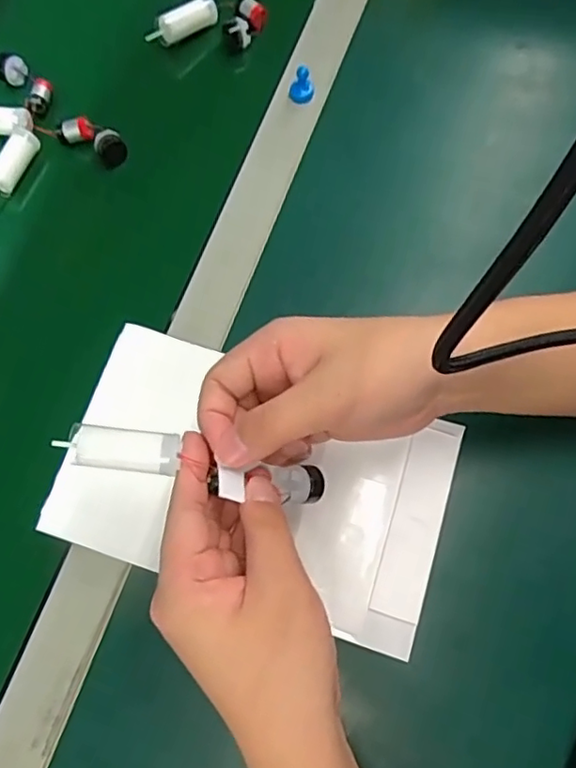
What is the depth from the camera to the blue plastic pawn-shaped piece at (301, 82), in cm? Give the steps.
Edge pixels: (308, 67), (294, 103)
Real size across the line of sight: about 3.0 cm
Size in pixels = sqrt((308 - 294)^2 + (103 - 67)^2) = 39 px
Focal length: about 600 px
Depth = focal length * real size / size in pixels = 600 * 3.0 / 39 = 46.2 cm
